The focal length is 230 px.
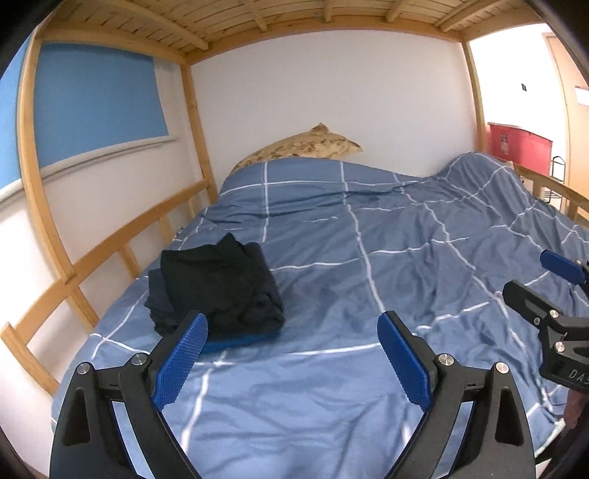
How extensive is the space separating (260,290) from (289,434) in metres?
0.23

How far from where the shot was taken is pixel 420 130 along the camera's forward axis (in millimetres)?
1089

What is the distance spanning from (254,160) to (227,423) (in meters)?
1.01

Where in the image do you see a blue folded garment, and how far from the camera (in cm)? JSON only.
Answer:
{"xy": [239, 340], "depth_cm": 40.6}

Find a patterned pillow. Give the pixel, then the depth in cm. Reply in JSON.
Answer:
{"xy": [305, 147], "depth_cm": 95.4}

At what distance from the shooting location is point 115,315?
0.49m

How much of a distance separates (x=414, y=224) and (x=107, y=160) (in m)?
1.20

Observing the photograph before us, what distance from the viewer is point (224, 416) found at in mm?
258

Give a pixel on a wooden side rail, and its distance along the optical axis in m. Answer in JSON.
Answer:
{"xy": [110, 251], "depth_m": 0.590}

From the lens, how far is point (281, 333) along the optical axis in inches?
17.25

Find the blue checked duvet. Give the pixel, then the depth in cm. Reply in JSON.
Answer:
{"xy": [368, 279], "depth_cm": 53.2}

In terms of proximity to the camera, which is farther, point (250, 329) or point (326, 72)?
point (326, 72)

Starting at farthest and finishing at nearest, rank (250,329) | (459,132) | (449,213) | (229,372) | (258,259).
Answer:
1. (459,132)
2. (449,213)
3. (258,259)
4. (250,329)
5. (229,372)

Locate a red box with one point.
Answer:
[515, 142]

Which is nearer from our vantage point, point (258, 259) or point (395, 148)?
point (258, 259)

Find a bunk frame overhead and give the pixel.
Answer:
[294, 14]

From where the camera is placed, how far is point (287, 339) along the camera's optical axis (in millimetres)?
420

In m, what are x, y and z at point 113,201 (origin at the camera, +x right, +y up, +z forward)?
(-0.722, 0.198, 0.690)

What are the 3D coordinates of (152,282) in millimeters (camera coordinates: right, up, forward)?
(-265, -61, 370)

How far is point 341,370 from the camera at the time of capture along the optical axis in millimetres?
332

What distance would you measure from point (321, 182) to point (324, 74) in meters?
0.75

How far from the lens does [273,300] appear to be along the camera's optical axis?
15.21 inches

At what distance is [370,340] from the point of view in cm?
37.8
